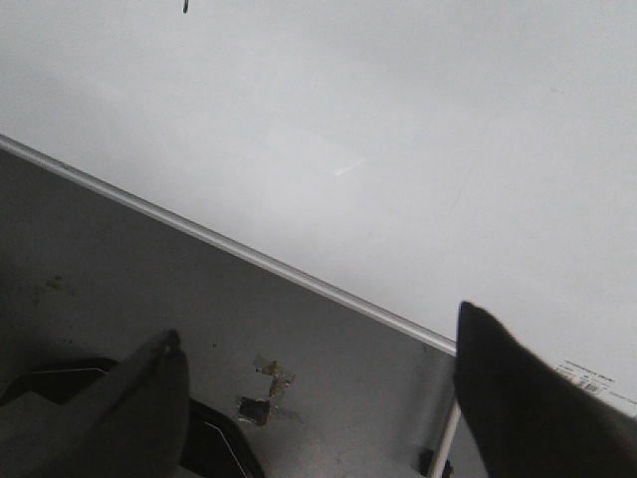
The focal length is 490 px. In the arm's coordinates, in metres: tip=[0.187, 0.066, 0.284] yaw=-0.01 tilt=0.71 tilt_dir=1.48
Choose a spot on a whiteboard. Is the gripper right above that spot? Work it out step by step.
Whiteboard: at (414, 158)
Spot straight below the gripper: (294, 403)
Gap right in the image ≈ 0.083 m
Gap up in the image ≈ 0.165 m
Image right, in the arm's axes = (cos(yaw), sin(yaw)) = (cos(-0.01), sin(-0.01)) = (1.000, -0.010)
Image up, in the arm's axes = (-sin(yaw), cos(yaw)) = (0.010, 1.000)
Move = gap right × image right + gap up × image up = 0.083 × (1.000, -0.010) + 0.165 × (0.010, 1.000) = (0.085, 0.164) m
New position = tip + move = (0.187, 0.066) + (0.085, 0.164) = (0.272, 0.230) m
Distance to move = √(0.085² + 0.164²) = 0.185 m
Lined up (within 0.02 m)? 0.185 ≥ 0.02, so no
